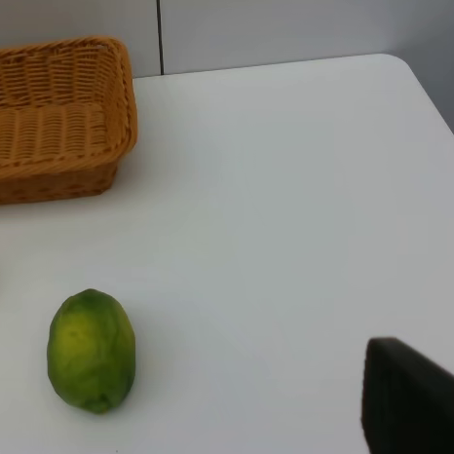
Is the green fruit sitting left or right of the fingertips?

For alignment with the green fruit, the direction of travel is left.

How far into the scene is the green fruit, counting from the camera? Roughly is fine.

The picture puts the green fruit at a depth of 15 inches.

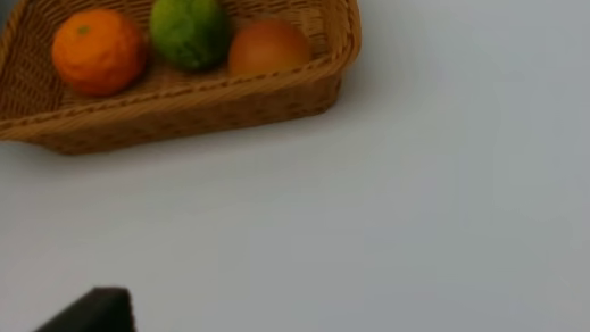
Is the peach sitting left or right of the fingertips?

For alignment with the peach, the direction of travel is left.

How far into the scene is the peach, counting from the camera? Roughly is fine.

The picture puts the peach at a depth of 21 inches.

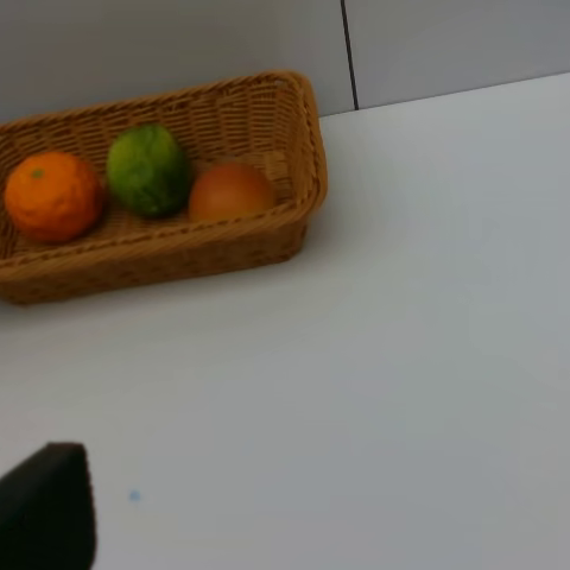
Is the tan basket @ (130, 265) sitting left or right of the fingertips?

For alignment with the tan basket, the direction of travel is left.

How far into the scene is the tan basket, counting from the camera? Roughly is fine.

The picture puts the tan basket at a depth of 20 inches.

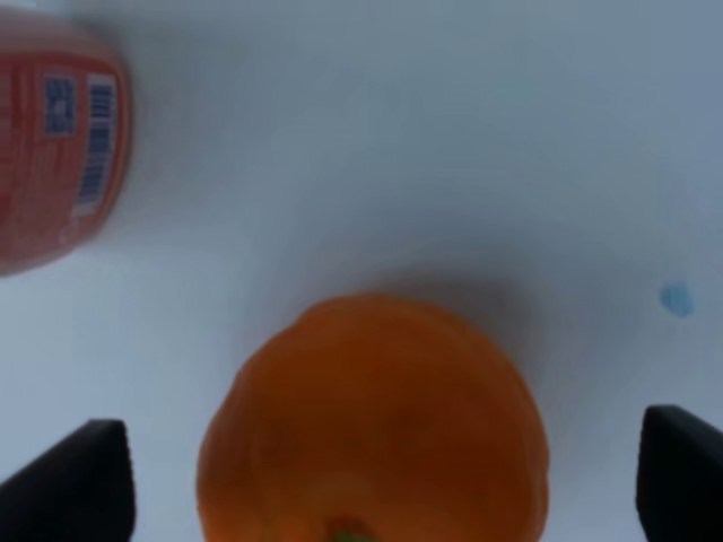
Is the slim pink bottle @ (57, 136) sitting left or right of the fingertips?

For alignment with the slim pink bottle @ (57, 136), the direction of travel is left.

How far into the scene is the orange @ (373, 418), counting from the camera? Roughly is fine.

The picture puts the orange @ (373, 418) at a depth of 5 inches.

